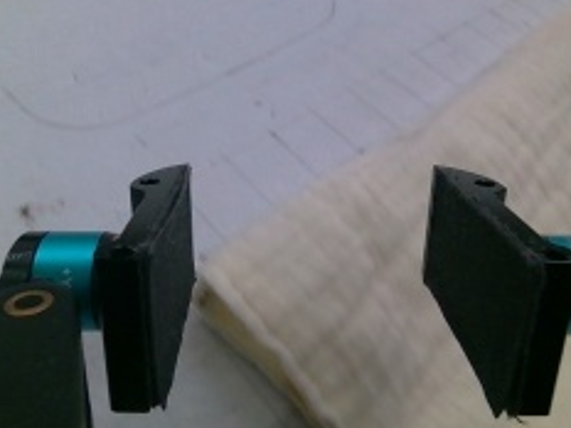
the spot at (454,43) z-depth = 230mm.
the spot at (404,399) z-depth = 138mm.
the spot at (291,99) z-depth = 195mm.
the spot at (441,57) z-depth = 223mm.
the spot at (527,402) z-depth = 75mm.
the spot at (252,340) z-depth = 134mm.
